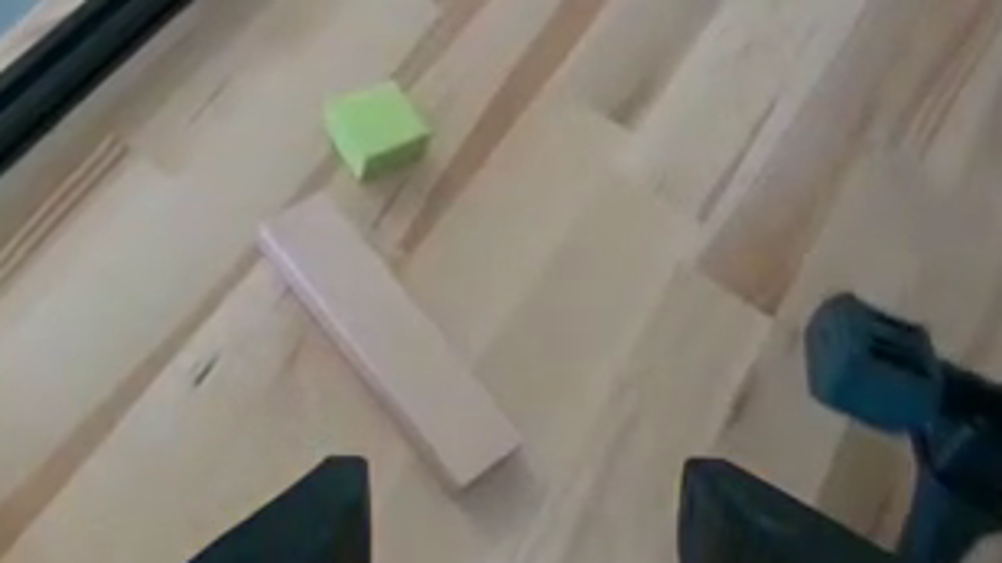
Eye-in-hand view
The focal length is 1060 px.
Grasp planning: width of the small green cube at (379, 128)? A rough figure will do. Answer: Around 36 mm
At what distance from the camera does the small green cube at (379, 128) appear? A rough figure will do. Answer: Around 422 mm
